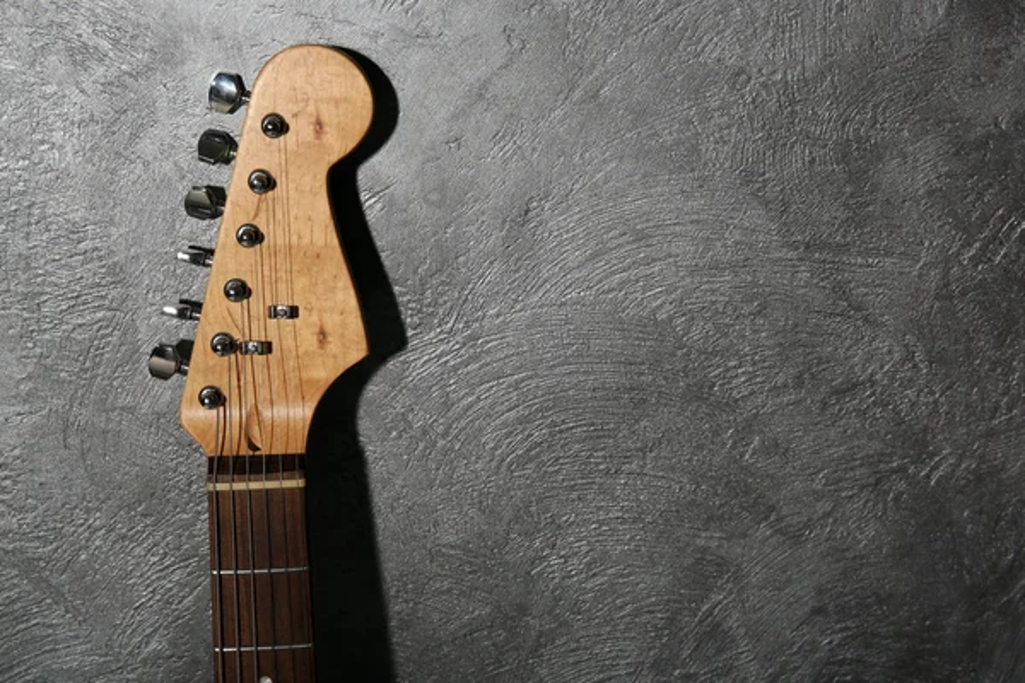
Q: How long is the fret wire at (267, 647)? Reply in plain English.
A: I'd put the fret wire at (267, 647) at 0.043 m.
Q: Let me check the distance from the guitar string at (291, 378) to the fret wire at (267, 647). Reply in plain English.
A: Somewhere around 0.122 m.
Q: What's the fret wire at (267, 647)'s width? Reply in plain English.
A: I'd say 0.002 m.
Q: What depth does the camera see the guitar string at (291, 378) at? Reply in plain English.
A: The depth is 0.809 m.
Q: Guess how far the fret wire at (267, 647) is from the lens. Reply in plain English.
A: I'd estimate 0.818 m.
